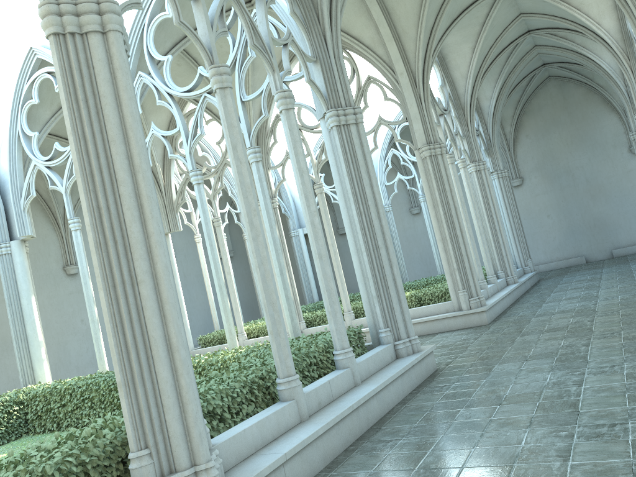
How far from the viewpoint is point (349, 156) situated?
805 centimetres

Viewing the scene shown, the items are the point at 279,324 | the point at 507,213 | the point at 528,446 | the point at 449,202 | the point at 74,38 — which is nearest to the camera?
the point at 74,38

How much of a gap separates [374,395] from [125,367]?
324 cm

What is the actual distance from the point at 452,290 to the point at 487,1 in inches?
301

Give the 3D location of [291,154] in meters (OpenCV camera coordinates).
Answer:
(-0.33, -1.04, 6.83)

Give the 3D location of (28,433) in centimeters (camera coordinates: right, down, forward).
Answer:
(-552, 372, 1050)

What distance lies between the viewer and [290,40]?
24.7ft

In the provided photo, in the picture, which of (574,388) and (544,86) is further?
(544,86)

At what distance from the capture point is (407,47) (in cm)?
1208

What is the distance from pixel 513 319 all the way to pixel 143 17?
9.32 metres

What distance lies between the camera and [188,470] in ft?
12.5

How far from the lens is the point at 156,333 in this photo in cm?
390

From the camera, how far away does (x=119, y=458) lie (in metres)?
4.03

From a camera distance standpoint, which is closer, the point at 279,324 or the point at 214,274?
the point at 279,324

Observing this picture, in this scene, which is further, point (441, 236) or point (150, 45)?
point (441, 236)

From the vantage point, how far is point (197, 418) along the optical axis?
3899 mm

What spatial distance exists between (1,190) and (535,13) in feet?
47.9

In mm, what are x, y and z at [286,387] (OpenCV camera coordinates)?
(-313, 1462, 5391)

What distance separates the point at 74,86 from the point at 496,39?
14.7 metres

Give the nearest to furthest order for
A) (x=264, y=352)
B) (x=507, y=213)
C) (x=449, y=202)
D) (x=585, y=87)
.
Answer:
(x=264, y=352), (x=449, y=202), (x=507, y=213), (x=585, y=87)

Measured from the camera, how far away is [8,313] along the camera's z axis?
11.9 meters

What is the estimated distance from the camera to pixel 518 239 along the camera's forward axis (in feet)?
62.7

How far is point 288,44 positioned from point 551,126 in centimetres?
1850
